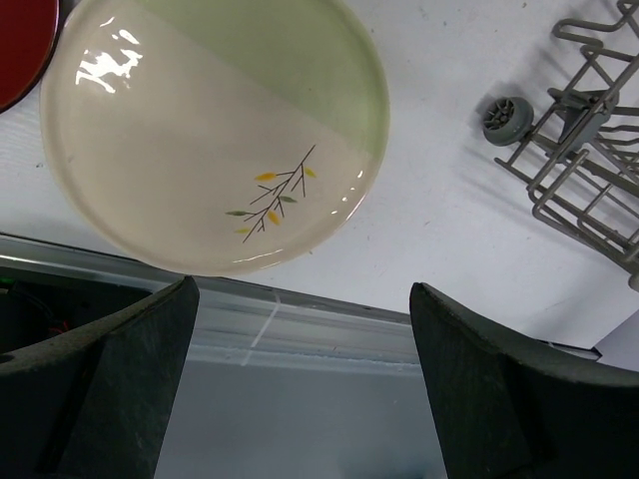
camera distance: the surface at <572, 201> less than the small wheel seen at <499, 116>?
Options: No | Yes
No
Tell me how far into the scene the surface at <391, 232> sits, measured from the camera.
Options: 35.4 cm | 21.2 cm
35.4 cm
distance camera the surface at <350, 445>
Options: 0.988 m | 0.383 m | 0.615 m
0.615 m
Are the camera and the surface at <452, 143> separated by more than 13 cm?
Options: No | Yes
Yes
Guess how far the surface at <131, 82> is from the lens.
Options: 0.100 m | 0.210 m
0.210 m
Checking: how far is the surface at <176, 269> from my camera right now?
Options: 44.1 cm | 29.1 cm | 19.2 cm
29.1 cm
